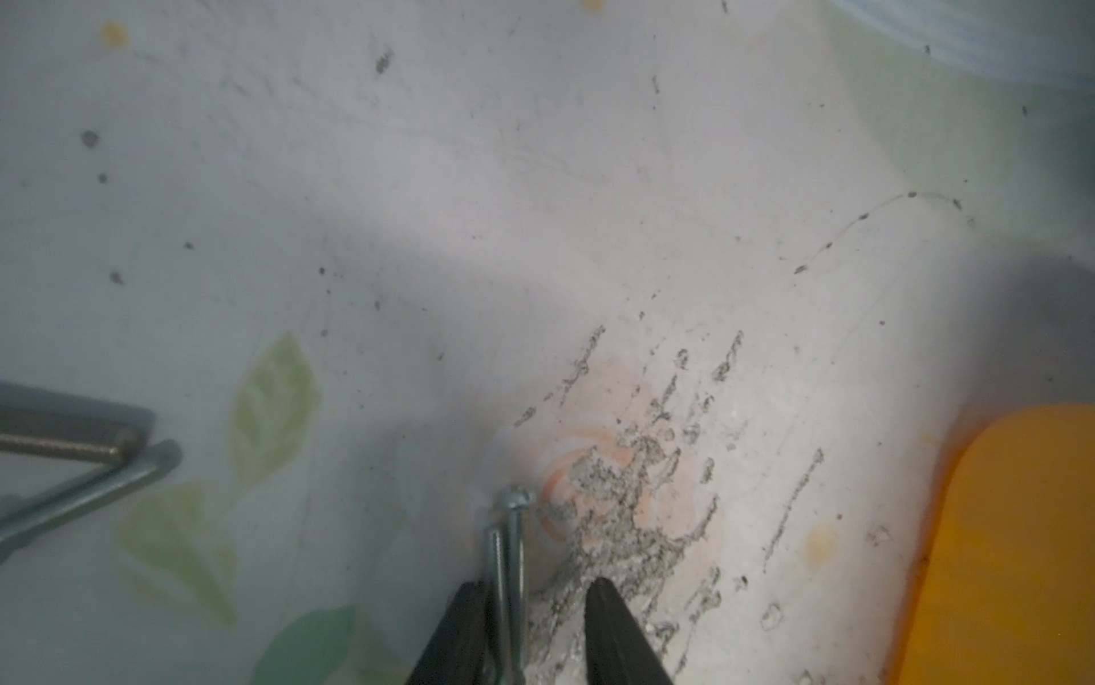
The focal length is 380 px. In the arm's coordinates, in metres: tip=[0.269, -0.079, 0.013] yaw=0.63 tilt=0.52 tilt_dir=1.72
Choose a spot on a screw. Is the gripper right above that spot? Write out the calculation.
Screw: pixel (515, 500)
Going straight down, the gripper lands at: (532, 576)
Gap right in the image ~ -0.004 m
Gap up in the image ~ 0.018 m
Image right, in the arm's axes = (cos(yaw), sin(yaw)) = (cos(0.63), sin(0.63)) = (0.808, 0.589)
Image up, in the arm's axes = (-sin(yaw), cos(yaw)) = (-0.589, 0.808)
Move = gap right * image right + gap up * image up = -0.004 * (0.808, 0.589) + 0.018 * (-0.589, 0.808) = (-0.014, 0.012) m
New position = tip + move = (0.269, -0.079) + (-0.014, 0.012) = (0.255, -0.067) m
Length of the move = sqrt((-0.014)**2 + 0.012**2) = 0.018 m
Lined up (within 0.02 m)? 0.018 < 0.02, so yes
